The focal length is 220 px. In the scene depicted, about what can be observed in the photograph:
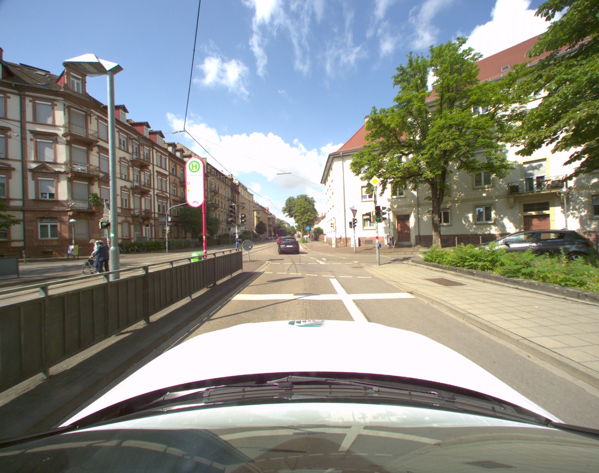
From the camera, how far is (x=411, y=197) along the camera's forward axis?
22.0 metres

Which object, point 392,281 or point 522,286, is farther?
point 392,281

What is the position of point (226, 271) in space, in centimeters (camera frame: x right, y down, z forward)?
(-260, 122, 753)

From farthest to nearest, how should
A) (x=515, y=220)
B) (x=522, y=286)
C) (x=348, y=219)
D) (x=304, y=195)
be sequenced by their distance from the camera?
(x=304, y=195) → (x=348, y=219) → (x=515, y=220) → (x=522, y=286)

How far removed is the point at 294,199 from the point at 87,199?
4648 centimetres

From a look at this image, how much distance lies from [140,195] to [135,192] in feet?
5.70

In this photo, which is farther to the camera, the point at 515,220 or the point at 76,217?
the point at 76,217

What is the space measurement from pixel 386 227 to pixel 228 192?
55354mm

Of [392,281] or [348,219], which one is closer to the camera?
[392,281]

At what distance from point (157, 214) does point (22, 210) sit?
13928 millimetres

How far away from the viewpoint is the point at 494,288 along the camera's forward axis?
568 cm

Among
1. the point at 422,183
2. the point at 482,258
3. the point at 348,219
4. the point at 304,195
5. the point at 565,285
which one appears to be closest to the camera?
the point at 565,285

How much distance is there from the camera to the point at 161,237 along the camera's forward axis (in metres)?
35.2

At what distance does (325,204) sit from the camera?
1472 inches

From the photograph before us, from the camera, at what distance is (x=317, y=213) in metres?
64.7

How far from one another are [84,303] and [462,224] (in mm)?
23946

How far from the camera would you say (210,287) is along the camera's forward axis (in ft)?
20.5

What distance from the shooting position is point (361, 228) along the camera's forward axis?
2418cm

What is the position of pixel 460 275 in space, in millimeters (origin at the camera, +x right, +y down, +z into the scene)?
(5321, 1344, 7620)

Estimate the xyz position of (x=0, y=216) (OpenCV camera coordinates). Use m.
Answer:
(-24.36, -1.52, 18.00)

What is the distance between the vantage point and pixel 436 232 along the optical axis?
58.7ft

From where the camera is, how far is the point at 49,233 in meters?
21.6

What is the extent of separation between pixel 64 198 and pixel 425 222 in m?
35.2
